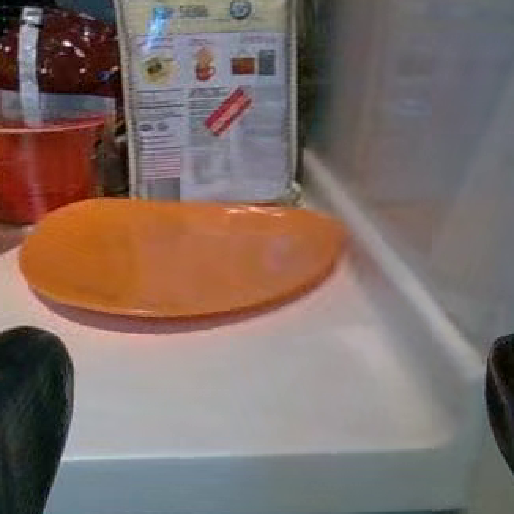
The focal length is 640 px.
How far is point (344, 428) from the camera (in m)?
0.274
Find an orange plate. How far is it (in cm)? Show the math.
Position in the image: (249, 256)
Edges: (21, 253), (331, 267)
Apparent size = √((331 - 21)² + (267 - 253)²) = 310 px
True size ≈ 20.7 cm
Depth = focal length · true size / apparent size = 640 · 20.7 / 310 = 42.7 cm
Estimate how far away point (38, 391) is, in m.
0.086
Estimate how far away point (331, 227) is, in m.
0.457
